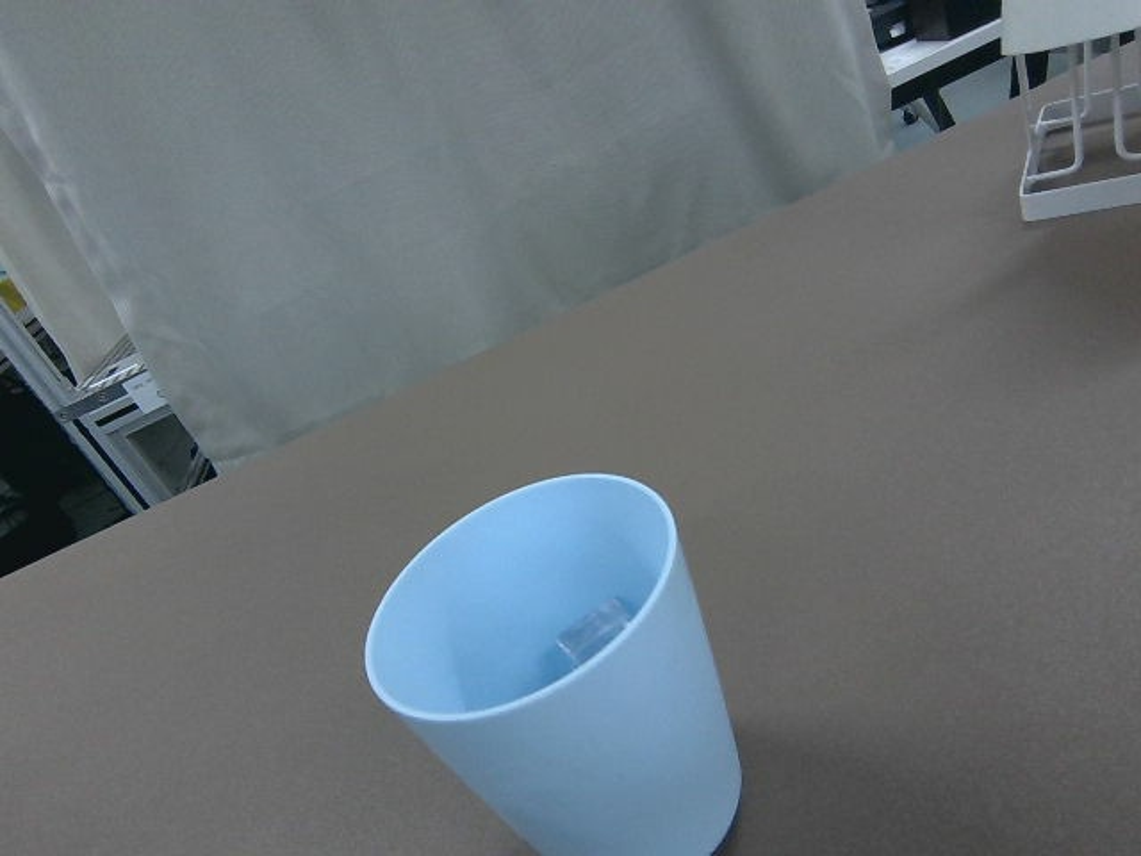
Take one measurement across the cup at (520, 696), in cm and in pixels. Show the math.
Physical size ≈ 6.7 cm
Edge pixels: (411, 727), (706, 644)
Size in pixels = sqrt((706 - 411)^2 + (727 - 644)^2) = 306 px
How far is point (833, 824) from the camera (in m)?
0.198
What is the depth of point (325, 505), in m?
0.461
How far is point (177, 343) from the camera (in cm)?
105.2
